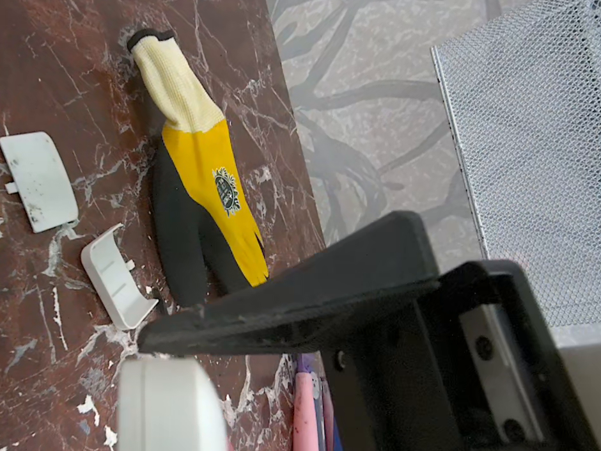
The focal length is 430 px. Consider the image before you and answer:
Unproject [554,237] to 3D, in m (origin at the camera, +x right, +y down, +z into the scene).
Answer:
(0.310, 0.020, 0.658)

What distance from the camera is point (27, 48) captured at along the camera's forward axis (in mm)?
229

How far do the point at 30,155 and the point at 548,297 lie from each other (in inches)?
25.67

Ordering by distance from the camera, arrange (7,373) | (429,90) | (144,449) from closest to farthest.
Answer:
(144,449), (7,373), (429,90)

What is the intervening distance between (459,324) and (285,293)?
2.15 inches

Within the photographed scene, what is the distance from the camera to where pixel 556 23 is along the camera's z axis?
63.9 centimetres

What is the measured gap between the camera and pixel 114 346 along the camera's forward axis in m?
0.235

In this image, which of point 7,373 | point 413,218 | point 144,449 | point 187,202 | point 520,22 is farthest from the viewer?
point 520,22

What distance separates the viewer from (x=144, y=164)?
309mm

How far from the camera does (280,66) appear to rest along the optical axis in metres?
0.703

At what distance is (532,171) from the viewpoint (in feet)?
2.172

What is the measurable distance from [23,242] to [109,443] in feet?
0.376

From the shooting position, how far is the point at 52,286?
0.204 meters

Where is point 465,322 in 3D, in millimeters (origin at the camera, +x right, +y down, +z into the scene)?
(43, 26, 133)

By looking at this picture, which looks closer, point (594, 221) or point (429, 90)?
point (594, 221)

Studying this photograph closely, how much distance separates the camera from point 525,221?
667 mm

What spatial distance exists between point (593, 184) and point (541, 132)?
0.272 ft

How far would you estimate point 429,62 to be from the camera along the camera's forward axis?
0.715 meters

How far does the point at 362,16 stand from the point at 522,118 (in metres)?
0.265

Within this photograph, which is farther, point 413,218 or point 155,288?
point 155,288

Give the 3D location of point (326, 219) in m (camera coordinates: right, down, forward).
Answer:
(0.034, -0.006, 0.764)

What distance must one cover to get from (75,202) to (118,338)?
81 millimetres

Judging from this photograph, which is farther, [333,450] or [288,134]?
[288,134]
